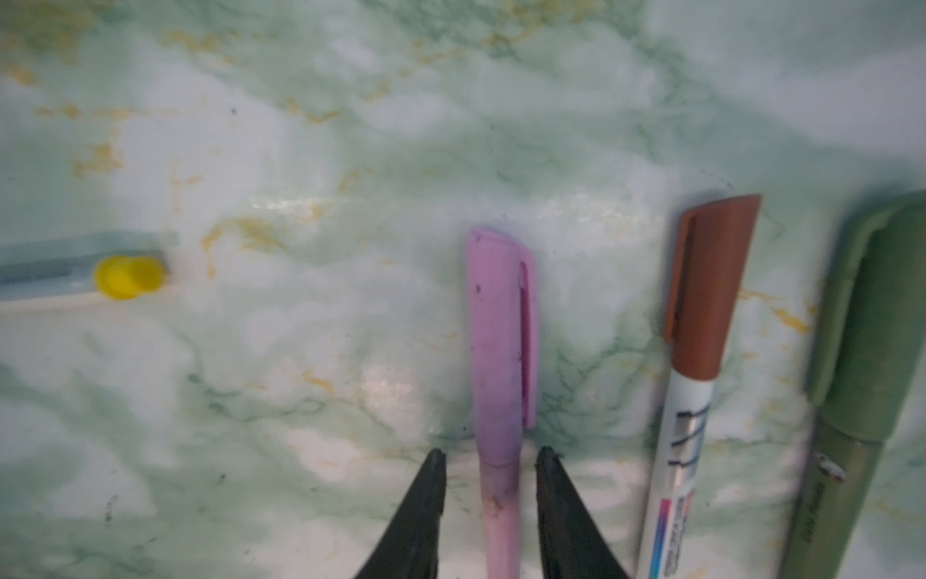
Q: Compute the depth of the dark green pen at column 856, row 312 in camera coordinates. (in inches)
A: roughly 3 inches
